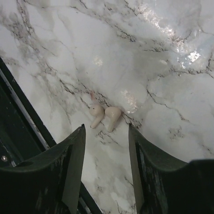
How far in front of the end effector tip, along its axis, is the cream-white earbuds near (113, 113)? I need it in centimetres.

~4.1 centimetres

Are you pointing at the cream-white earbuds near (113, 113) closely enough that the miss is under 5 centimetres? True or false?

true

